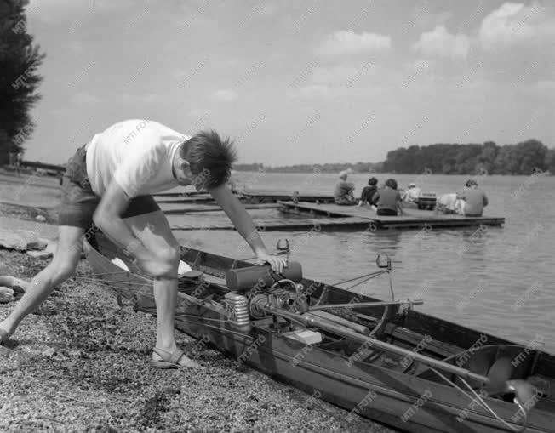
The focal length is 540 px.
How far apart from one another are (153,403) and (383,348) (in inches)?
71.0

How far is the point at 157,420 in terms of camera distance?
391cm

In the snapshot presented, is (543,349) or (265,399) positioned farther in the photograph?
(543,349)

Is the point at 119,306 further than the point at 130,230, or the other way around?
the point at 119,306

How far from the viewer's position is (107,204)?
3910 mm

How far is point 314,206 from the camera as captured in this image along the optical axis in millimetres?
23234

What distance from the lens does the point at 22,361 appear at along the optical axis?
4.40 meters

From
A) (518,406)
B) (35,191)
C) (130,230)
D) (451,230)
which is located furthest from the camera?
(35,191)

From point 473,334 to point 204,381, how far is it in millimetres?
2437

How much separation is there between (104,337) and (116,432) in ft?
7.22

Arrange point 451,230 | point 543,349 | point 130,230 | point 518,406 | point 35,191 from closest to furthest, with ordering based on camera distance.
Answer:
1. point 518,406
2. point 130,230
3. point 543,349
4. point 451,230
5. point 35,191

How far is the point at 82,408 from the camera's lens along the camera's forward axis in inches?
148

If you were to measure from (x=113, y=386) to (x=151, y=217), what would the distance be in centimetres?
139

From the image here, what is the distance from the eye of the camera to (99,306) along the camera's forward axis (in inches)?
273

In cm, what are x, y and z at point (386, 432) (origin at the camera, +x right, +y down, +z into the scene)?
(89, 177, 441)

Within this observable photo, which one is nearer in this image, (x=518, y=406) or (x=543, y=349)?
(x=518, y=406)

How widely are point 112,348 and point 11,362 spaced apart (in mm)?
1100

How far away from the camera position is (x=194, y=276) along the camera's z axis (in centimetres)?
725

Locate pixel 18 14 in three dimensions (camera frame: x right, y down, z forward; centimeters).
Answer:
(-1704, -1326, 3544)

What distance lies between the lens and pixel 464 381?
3834 mm

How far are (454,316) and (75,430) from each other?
6516 millimetres

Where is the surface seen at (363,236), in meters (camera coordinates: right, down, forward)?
(2.74, 0.65, 17.11)

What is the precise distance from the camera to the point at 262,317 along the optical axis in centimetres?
533
